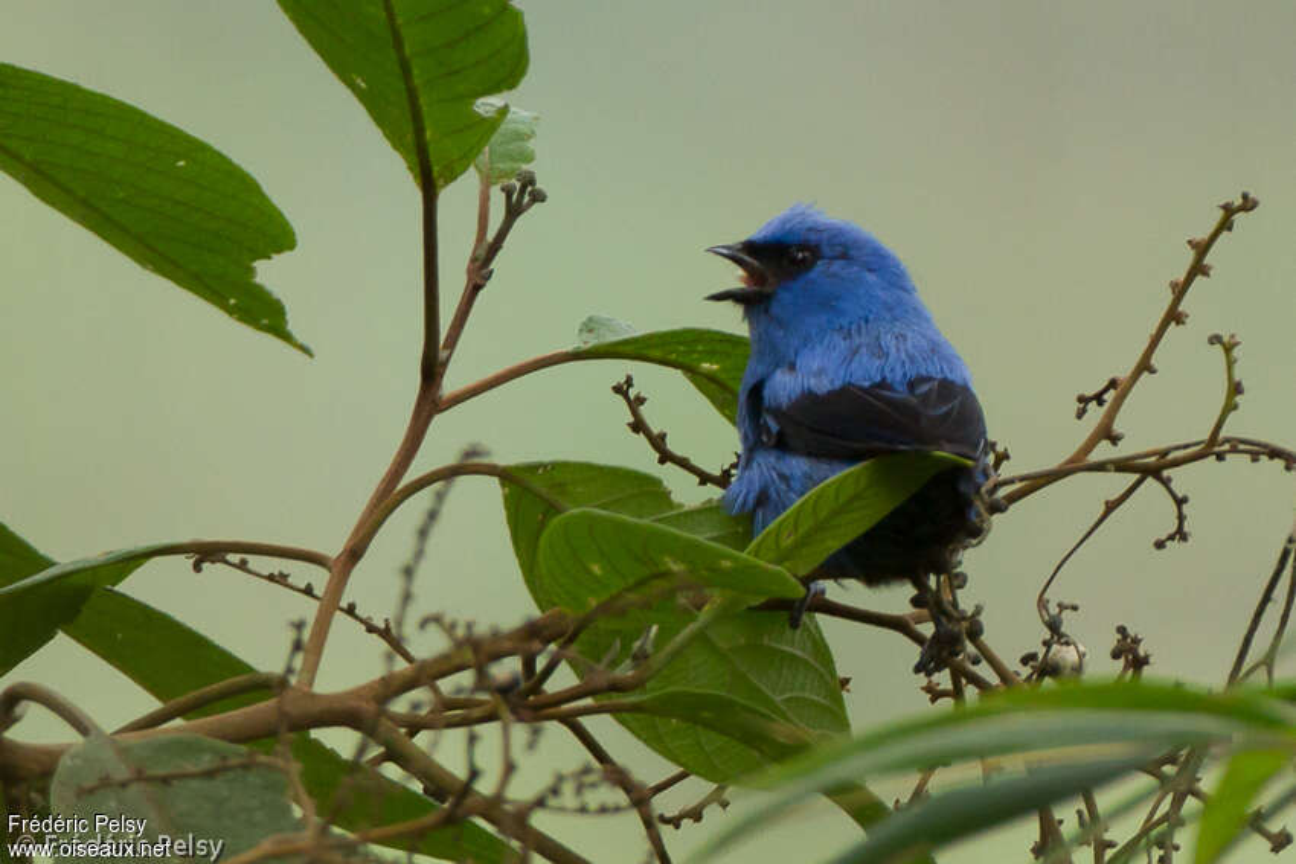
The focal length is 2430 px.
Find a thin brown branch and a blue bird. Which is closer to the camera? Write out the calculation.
Thin brown branch: at (1151, 345), depth ≈ 41.9 cm
Blue bird: at (848, 390), depth ≈ 50.9 cm
Compare the depths: 41.9 < 50.9
Closer to the camera: thin brown branch
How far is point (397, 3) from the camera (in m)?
0.377
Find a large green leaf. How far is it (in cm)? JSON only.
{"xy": [715, 657], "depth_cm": 39.0}
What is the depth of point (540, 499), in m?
0.414
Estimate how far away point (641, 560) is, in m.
0.359
